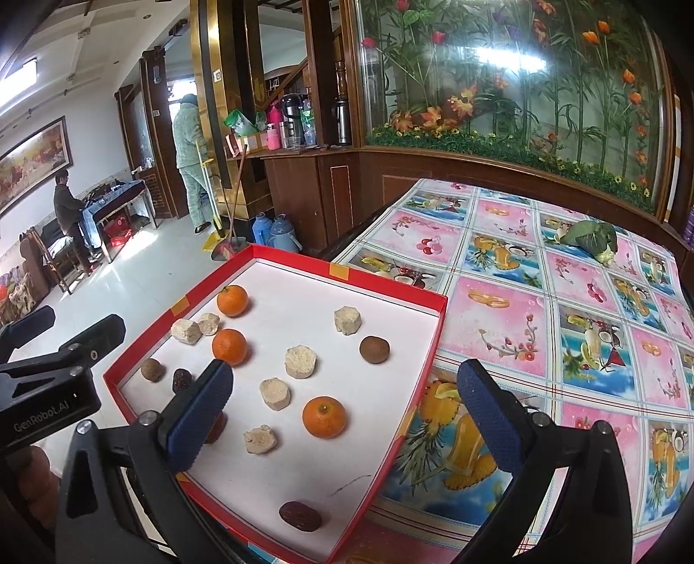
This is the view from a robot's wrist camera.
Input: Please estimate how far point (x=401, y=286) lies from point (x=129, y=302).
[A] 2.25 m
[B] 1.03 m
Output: [A] 2.25 m
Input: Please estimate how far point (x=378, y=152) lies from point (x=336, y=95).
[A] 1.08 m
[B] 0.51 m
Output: [B] 0.51 m
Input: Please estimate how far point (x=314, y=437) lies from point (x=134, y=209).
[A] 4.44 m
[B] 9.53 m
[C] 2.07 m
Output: [A] 4.44 m
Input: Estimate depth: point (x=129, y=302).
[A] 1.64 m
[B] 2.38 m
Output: [A] 1.64 m
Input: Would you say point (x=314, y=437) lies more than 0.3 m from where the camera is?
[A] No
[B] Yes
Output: [A] No
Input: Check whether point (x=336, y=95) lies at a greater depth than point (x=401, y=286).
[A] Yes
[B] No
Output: [A] Yes
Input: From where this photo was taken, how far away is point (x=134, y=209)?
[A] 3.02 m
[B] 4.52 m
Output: [A] 3.02 m
